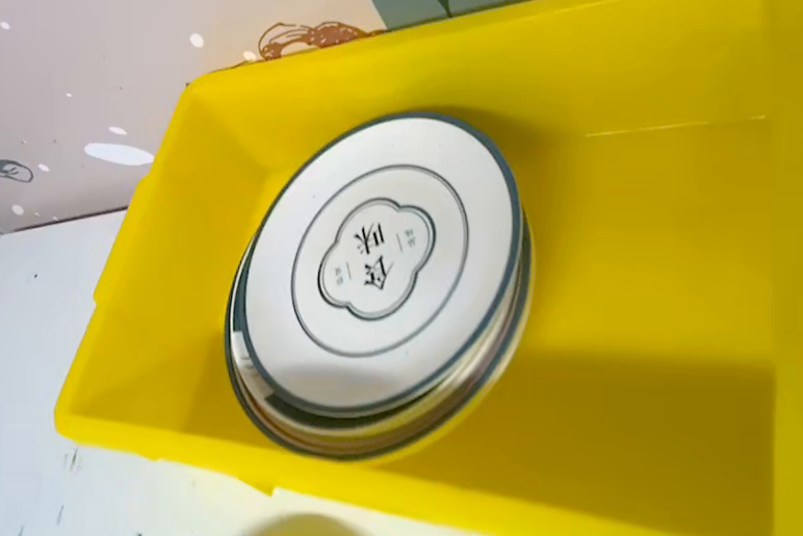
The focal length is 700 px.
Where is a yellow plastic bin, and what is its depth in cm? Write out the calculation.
Location: (641, 448)
Edges: (432, 521), (535, 0)
Size in pixels = sqrt((535 - 432)^2 + (521 - 0)^2) = 531 px
Physical size: about 24.0 cm
Depth = focal length * physical size / size in pixels = 700 * 24.0 / 531 = 31.6 cm
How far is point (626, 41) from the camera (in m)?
0.347
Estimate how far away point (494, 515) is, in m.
0.252
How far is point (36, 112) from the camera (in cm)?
58.7
